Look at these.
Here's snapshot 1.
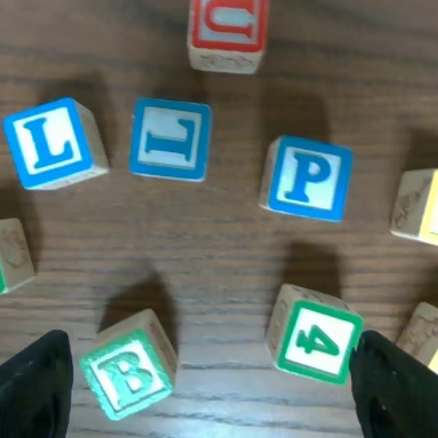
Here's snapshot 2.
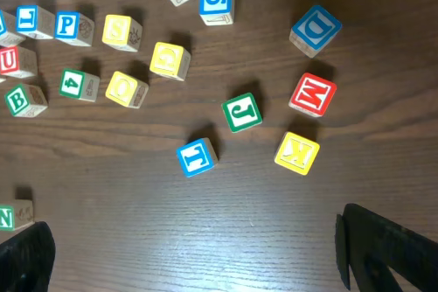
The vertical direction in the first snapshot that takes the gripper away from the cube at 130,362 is up.
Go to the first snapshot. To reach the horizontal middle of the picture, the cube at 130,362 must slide right.
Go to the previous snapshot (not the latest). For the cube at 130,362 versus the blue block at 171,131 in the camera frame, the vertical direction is down.
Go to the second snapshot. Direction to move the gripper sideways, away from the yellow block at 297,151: left.
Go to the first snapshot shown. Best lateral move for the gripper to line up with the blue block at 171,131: left.
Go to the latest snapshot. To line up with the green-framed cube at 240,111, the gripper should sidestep right.
